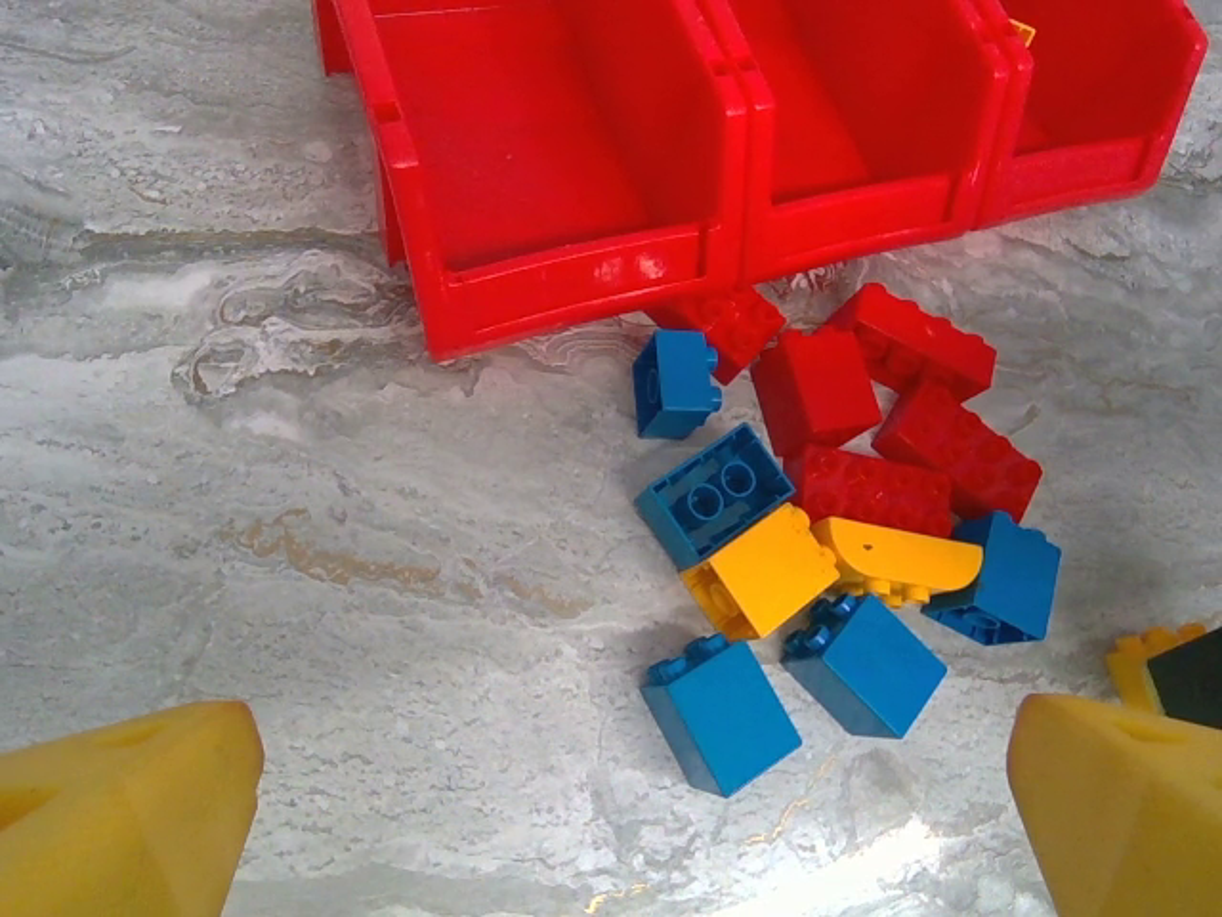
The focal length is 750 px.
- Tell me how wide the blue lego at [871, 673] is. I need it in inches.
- I'd say 1.9 in.
